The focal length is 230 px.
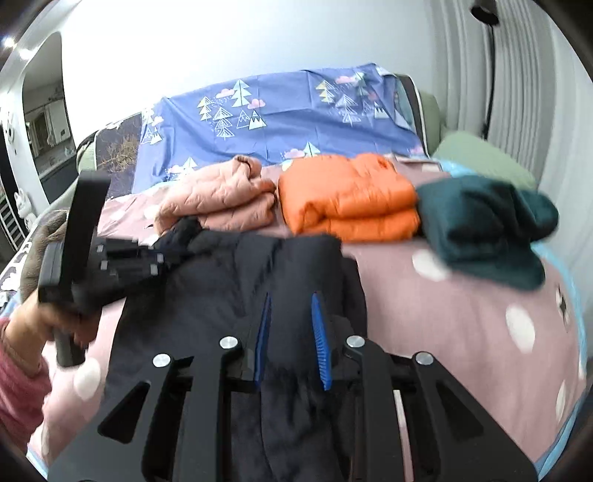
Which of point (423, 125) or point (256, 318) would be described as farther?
point (423, 125)

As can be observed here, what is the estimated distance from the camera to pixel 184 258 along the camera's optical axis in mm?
246

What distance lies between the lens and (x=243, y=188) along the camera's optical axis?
14.31 inches

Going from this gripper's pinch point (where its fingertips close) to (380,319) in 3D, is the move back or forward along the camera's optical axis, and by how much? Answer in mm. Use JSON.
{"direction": "forward", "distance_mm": 107}

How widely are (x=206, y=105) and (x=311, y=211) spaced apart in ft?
3.391

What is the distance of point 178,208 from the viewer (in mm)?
358

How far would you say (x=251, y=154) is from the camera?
1006mm

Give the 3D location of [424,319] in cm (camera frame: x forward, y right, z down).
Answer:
(22.1, 14.9, 8.7)

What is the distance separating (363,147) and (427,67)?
84.5cm

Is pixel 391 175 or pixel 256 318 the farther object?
pixel 391 175

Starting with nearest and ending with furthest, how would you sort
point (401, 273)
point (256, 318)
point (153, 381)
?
point (153, 381)
point (256, 318)
point (401, 273)

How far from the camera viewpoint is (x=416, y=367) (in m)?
0.061

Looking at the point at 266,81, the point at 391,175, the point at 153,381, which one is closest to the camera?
the point at 153,381

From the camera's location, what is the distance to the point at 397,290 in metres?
0.264

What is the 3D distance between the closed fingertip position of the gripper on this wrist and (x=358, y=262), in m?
0.208

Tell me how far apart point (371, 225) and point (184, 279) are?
0.907 ft

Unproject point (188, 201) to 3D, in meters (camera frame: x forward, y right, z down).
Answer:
(0.358, -0.180, -0.071)

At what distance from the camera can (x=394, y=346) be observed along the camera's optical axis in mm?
205

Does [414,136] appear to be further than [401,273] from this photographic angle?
Yes

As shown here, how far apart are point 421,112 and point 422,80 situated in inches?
14.75

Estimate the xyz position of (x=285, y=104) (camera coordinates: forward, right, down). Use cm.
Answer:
(95.3, -3.7, -66.0)

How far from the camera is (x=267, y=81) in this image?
0.929m

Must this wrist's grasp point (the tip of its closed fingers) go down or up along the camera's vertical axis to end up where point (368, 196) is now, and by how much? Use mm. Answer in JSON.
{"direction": "up", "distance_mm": 108}

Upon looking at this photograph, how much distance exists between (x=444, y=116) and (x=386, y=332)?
143.6cm

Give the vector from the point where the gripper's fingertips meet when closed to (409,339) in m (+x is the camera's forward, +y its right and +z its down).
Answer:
(0.078, 0.123, 0.066)

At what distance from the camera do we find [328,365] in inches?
2.72

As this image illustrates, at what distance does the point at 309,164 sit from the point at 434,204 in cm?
28.9
